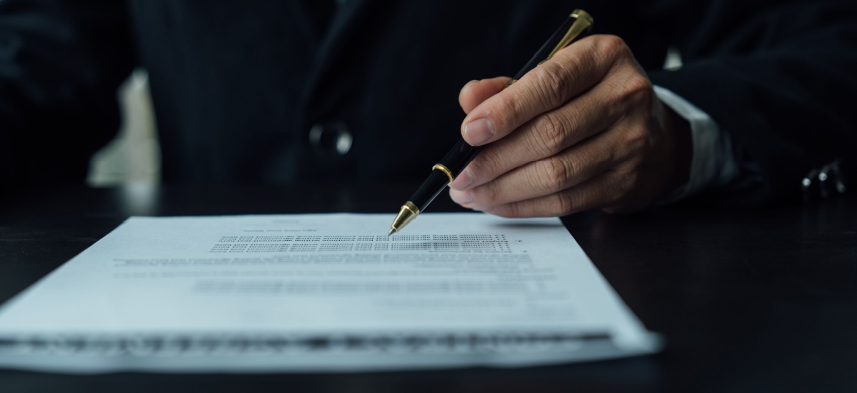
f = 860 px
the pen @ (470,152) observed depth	38.0 centimetres
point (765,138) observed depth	45.6 centimetres
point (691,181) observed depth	45.6 centimetres
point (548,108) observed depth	38.5 centimetres
